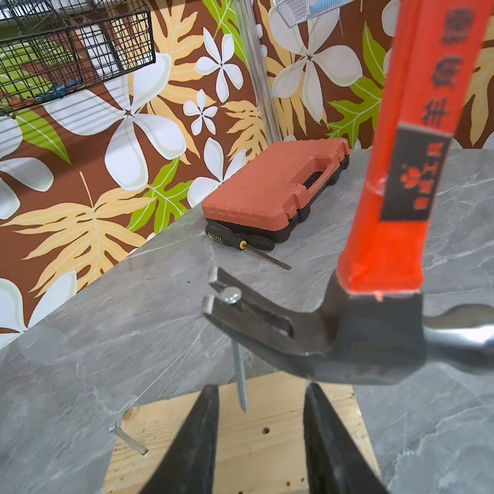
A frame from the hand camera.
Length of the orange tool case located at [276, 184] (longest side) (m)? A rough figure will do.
Approx. 0.31 m.
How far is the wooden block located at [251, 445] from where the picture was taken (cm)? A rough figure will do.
Approx. 20 cm.
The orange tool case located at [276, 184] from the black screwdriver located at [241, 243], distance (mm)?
Approx. 117 mm.
